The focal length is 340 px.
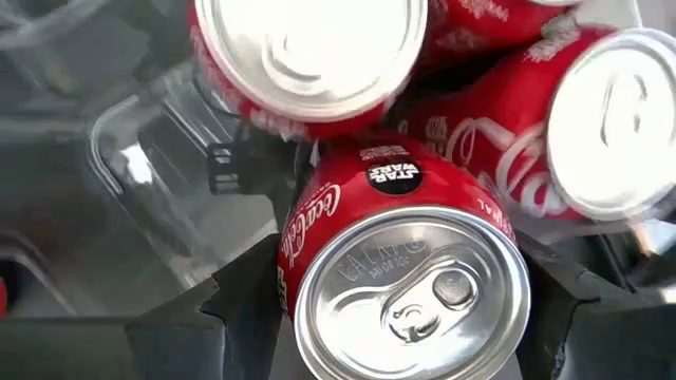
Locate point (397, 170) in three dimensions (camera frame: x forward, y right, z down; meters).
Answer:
(0.077, 0.012, -0.005)

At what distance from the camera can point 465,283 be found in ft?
0.23

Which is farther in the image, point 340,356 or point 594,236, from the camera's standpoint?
point 594,236

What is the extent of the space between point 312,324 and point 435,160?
47 mm

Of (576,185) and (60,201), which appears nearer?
(576,185)

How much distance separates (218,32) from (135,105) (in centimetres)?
14.3

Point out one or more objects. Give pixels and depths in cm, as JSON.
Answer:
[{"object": "red soda can", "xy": [407, 285], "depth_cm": 7.0}]

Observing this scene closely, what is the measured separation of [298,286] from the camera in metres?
0.07

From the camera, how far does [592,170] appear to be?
0.341 ft

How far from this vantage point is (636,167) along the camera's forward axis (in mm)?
106

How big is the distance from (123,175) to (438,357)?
19.8 cm

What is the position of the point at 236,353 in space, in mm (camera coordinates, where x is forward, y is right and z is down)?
(66, -21, 31)

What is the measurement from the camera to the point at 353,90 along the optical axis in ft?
0.28

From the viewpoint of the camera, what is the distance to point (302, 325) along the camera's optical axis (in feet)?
0.23

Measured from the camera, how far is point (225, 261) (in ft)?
0.71

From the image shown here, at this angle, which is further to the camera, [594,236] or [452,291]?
[594,236]

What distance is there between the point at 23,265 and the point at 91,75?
11.7 cm

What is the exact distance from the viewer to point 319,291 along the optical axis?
0.07 m
